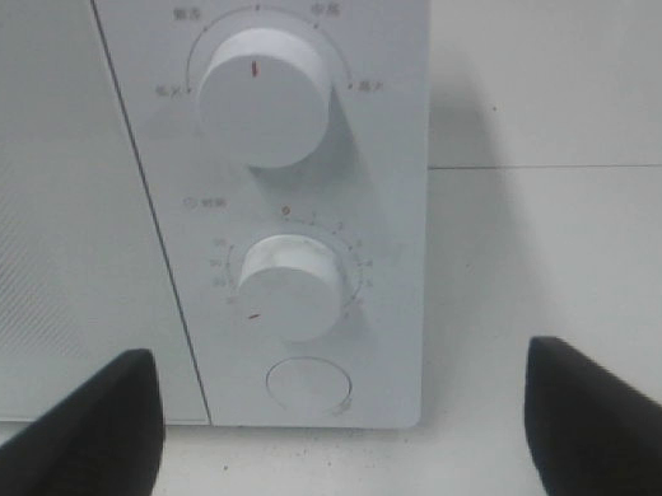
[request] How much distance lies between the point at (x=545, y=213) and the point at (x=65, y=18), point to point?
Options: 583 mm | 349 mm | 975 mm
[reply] 349 mm
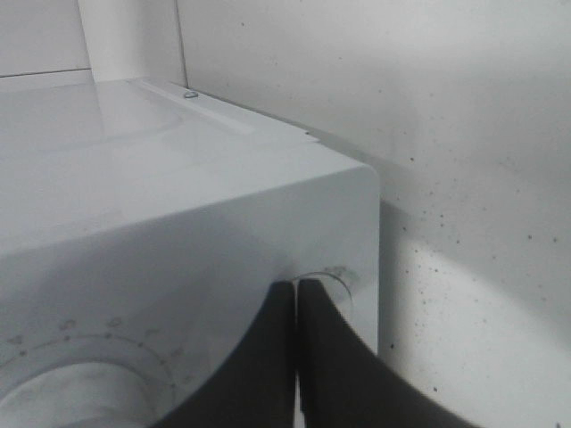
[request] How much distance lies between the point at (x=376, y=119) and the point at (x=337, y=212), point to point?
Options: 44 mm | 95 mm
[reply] 44 mm
